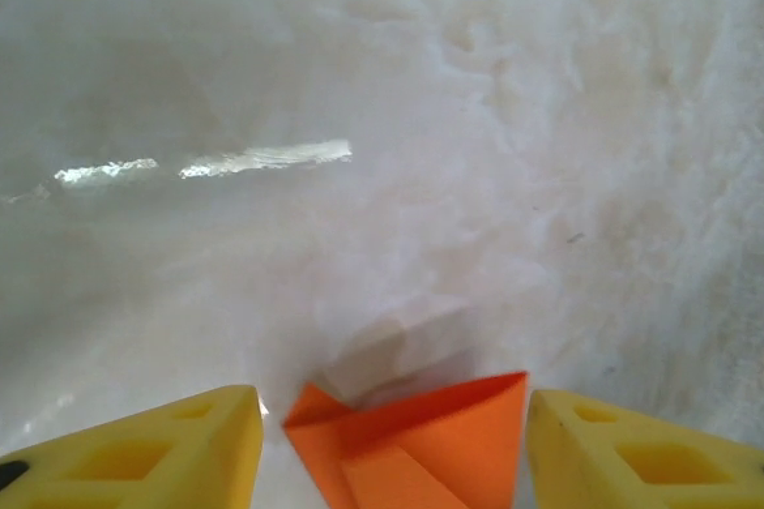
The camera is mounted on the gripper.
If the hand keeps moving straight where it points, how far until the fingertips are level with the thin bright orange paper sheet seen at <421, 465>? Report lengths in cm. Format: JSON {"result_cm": 2.6}
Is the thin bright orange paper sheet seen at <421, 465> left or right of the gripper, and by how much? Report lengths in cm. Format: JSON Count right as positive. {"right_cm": 0.7}
